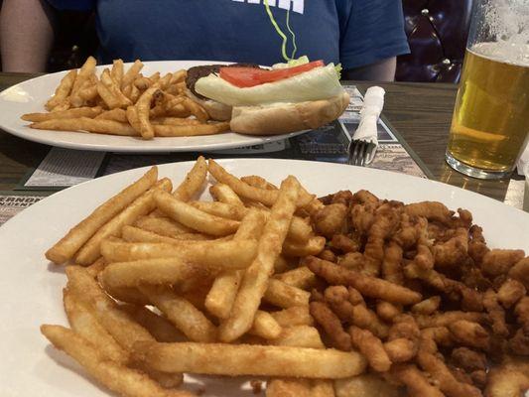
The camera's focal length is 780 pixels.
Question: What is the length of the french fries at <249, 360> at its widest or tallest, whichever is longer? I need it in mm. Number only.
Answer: 109

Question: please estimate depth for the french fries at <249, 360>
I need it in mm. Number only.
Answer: 374

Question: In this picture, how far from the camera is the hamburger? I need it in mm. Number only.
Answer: 600

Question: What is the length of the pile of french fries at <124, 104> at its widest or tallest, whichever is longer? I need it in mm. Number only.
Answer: 154

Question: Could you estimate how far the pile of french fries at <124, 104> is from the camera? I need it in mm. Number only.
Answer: 586

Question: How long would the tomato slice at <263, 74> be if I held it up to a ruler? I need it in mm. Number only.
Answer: 81

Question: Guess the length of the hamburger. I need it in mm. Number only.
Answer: 124

